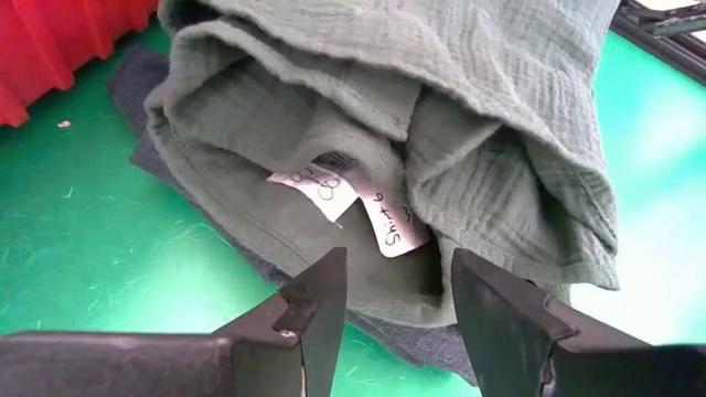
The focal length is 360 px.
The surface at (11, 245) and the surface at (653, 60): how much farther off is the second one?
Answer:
286 millimetres
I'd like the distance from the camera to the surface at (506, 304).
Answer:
69 millimetres
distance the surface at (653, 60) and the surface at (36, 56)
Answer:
631 millimetres
